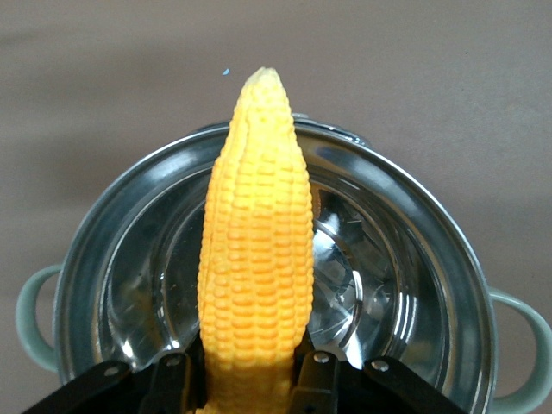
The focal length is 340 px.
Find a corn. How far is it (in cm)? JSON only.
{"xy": [255, 259], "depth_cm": 11.9}
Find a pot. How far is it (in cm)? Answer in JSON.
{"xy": [403, 292], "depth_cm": 21.1}
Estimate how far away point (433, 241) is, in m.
0.171
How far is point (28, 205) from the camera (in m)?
0.328
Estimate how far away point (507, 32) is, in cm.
26.9
